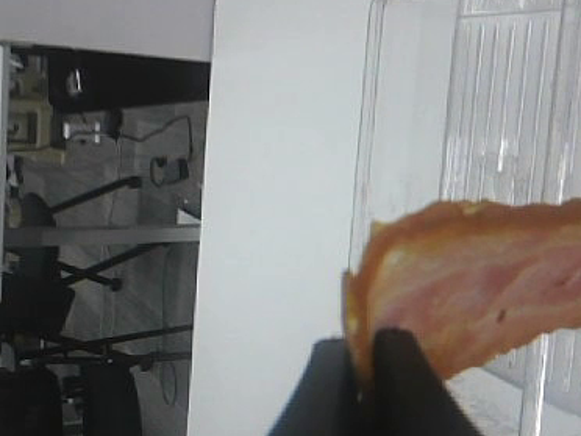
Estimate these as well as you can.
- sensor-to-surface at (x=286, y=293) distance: 57.1cm
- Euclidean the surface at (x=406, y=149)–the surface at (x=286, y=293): 18.0cm
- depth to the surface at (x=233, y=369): 65.6cm
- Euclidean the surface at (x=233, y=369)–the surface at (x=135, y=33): 29.6cm
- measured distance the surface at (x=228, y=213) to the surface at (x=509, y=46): 35.4cm
